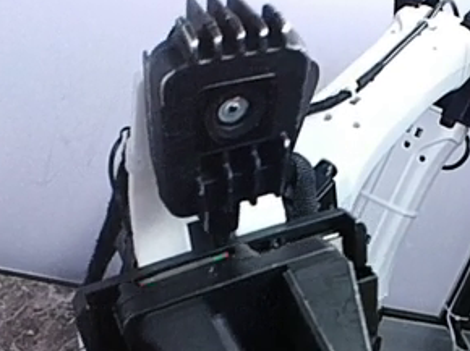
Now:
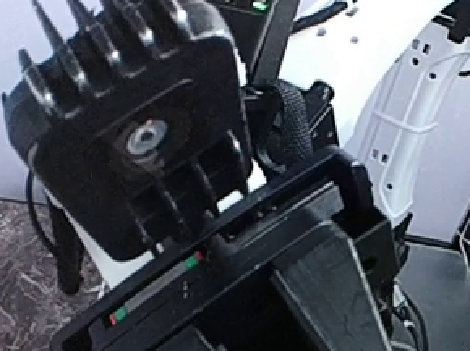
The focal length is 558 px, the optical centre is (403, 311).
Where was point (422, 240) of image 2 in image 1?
[407, 315]
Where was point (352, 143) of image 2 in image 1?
hidden
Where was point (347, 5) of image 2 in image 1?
moved
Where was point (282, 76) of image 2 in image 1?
hidden
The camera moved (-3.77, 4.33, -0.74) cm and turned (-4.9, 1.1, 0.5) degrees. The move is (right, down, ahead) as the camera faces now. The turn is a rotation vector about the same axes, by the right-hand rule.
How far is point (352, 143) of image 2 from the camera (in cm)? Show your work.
Match in image 1: hidden, so can't triangulate
Depth ≈ 47.4 cm
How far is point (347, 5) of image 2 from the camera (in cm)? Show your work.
Match in image 1: it moved, so can't triangulate
Depth ≈ 27.1 cm
